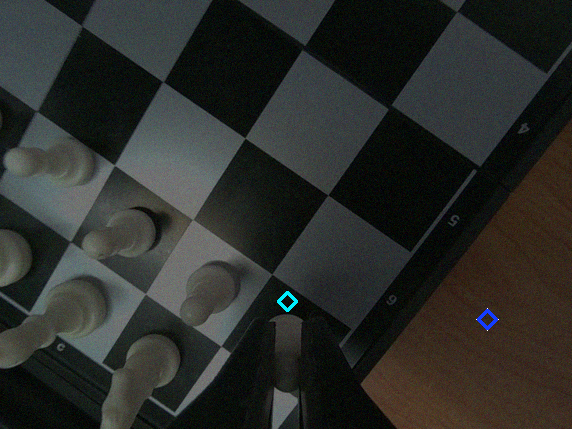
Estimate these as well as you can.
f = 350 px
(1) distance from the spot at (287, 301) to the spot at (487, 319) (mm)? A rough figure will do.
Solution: 75
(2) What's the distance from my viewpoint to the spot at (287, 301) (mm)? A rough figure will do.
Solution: 116
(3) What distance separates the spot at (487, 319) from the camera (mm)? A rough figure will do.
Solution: 127
